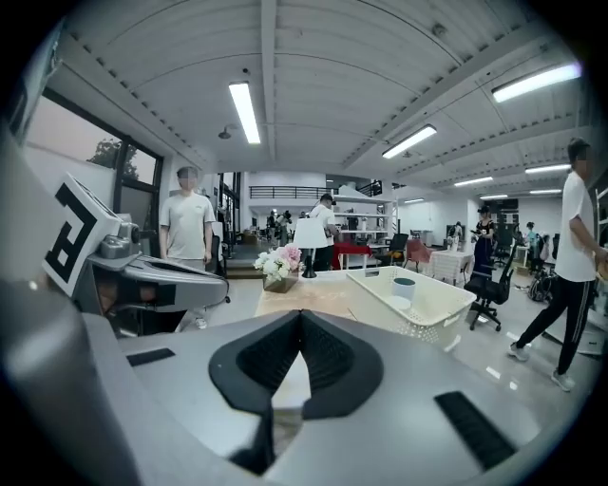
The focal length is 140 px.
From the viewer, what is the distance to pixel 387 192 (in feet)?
12.918

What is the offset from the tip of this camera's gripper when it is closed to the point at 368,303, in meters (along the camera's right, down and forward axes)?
(0.183, 0.119, 0.253)

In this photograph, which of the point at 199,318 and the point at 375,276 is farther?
the point at 199,318

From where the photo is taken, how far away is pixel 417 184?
3780 mm

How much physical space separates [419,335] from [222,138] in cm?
267.9

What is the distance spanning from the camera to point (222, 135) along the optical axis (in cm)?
163.4

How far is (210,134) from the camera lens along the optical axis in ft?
6.697

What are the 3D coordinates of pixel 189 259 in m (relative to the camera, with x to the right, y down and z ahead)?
(-1.029, 0.166, 1.081)

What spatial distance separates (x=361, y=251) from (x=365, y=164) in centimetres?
249.3

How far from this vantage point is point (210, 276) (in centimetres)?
13.7

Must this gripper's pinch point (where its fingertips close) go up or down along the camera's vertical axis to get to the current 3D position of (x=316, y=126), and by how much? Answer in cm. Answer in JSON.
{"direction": "up", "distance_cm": 207.6}

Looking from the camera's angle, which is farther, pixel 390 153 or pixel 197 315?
pixel 390 153

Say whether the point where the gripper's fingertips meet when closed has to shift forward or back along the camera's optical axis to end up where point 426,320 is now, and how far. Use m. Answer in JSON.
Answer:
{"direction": "forward", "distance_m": 0.248}

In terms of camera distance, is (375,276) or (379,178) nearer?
(375,276)

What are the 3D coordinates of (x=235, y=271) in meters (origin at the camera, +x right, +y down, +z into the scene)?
(-1.525, 0.660, 2.952)

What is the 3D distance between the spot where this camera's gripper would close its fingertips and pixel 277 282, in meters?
0.566

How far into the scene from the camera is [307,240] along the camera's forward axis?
2.604 feet

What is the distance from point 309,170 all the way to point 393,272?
3.643 metres

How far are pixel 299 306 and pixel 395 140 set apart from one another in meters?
3.154

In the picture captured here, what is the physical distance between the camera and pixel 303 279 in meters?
0.834

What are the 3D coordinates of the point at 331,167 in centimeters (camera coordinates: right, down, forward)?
(73.4, -202.4, 365.1)

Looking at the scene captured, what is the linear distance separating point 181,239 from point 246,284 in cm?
188.8

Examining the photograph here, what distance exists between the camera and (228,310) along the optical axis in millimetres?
1736

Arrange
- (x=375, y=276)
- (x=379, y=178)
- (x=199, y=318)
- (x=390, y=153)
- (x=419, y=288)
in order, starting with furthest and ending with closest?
(x=379, y=178), (x=390, y=153), (x=199, y=318), (x=375, y=276), (x=419, y=288)

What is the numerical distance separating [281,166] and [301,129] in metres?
1.345

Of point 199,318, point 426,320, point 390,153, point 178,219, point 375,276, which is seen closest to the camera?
point 426,320

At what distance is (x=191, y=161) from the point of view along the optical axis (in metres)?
2.523
